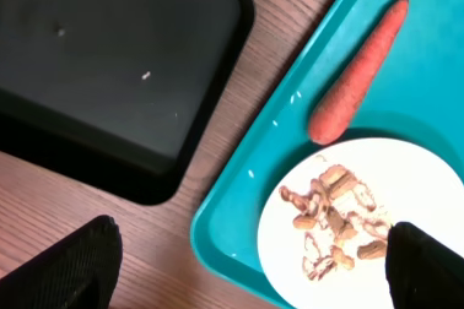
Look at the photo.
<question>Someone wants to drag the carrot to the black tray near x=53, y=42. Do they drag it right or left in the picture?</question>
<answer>left</answer>
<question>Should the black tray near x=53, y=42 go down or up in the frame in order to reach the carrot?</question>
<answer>down</answer>
